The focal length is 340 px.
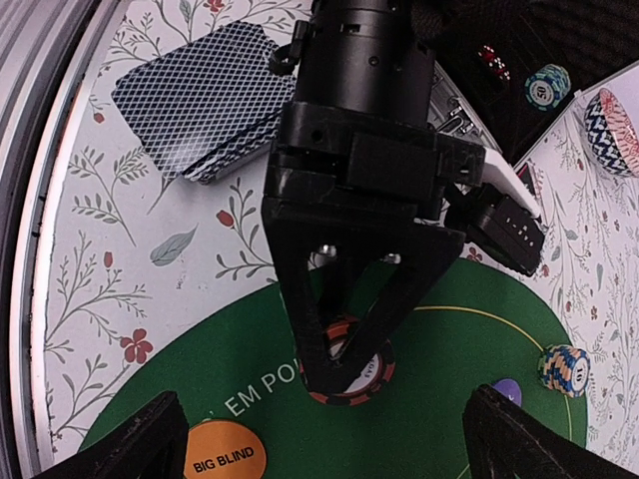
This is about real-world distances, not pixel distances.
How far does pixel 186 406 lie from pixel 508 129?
11.98 inches

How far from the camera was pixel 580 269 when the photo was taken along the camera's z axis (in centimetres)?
28.0

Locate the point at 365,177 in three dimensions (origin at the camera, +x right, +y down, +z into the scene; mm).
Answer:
(12, -16, 91)

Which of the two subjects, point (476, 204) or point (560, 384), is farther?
point (560, 384)

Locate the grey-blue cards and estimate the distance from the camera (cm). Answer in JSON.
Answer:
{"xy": [206, 100], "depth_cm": 16.1}

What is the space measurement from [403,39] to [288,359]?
0.163 metres

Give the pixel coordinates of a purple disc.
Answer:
(507, 391)

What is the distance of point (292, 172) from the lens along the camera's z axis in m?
0.089

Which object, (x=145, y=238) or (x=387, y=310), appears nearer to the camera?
(x=387, y=310)

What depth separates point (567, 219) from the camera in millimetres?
285

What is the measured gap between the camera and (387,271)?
20.7 centimetres

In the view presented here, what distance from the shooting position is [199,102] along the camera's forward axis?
0.160m

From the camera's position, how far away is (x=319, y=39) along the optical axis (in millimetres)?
113

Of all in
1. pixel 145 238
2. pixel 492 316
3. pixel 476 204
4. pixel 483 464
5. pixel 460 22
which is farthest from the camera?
pixel 492 316

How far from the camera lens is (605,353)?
281 mm

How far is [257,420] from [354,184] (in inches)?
5.68

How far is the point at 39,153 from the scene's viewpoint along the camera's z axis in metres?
0.167

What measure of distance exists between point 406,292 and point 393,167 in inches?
1.73

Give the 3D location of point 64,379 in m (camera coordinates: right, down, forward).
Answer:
(-0.140, 0.078, 0.138)
